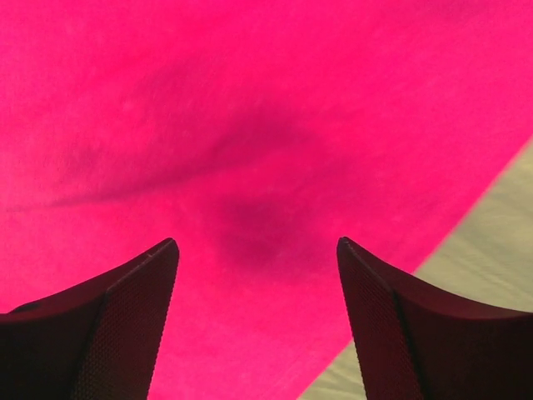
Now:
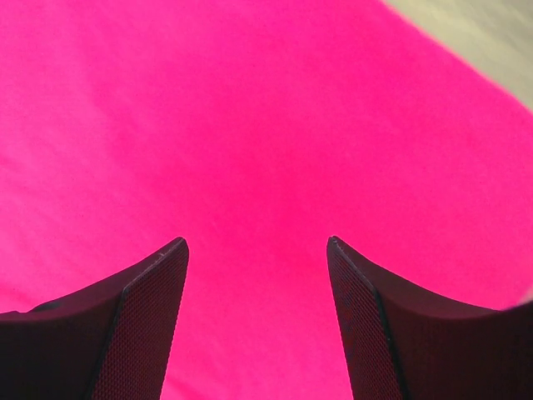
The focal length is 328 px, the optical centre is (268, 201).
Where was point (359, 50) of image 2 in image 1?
out of view
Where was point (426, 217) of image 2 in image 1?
[502, 81]
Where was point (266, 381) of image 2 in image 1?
[277, 328]
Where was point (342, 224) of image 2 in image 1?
[382, 102]
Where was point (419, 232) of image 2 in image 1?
[489, 105]
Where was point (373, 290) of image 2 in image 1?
on the gripper
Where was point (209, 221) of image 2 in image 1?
[177, 114]
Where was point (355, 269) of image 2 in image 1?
on the gripper
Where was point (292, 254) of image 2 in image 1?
[309, 155]
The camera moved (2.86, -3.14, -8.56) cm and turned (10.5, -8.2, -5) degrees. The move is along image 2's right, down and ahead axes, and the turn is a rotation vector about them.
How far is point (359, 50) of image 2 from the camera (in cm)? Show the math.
Match in image 1: out of view, so can't triangulate
Depth ≈ 22.5 cm
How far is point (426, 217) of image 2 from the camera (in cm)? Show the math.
Match in image 1: (502, 81)
Lens distortion: small
Without the rotation = (502, 81) rotated by (-10.5, 8.2, 5) degrees = (576, 159)
Parallax in x = 576 − 426 = 150 px
Pixels from centre = 576 − 268 = 308 px
Depth = (focal length × move right − pixels from centre × move ahead) / parallax = (328 × 2.86 − 308 × (-8.56)) / 150 = (938.08 − (-2636.48)) / 150 = 3574.56 / 150 = 23.8 cm
